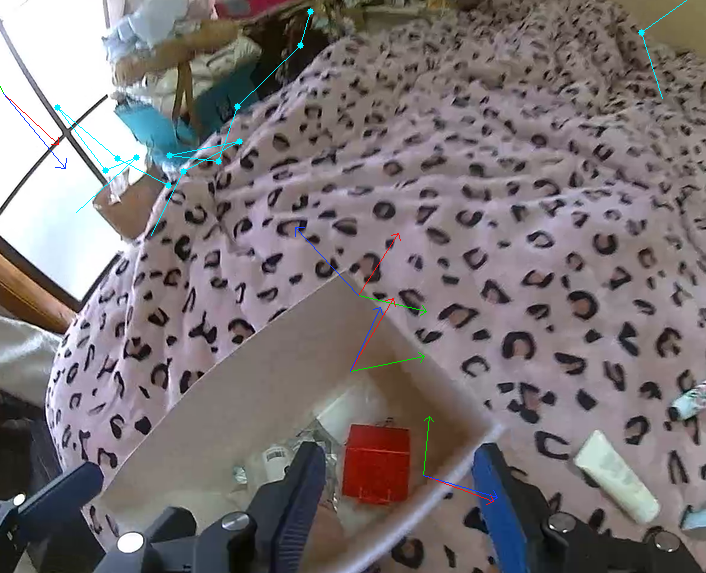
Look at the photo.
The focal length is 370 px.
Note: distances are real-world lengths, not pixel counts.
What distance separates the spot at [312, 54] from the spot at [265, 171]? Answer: 0.959m
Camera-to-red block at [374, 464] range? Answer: 0.253m
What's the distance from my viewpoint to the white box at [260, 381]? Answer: 0.201m
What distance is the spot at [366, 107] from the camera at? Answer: 0.615m
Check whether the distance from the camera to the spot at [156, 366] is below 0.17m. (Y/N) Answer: N
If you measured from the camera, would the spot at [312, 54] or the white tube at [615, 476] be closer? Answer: the white tube at [615, 476]
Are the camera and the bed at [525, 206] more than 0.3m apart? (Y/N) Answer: Y
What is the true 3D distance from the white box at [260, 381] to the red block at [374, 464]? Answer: 0.117m
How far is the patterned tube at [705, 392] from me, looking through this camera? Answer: 0.255m
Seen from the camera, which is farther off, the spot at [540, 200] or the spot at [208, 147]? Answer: the spot at [208, 147]
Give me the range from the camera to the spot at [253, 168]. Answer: 0.550m
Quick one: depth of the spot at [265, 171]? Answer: 0.553m
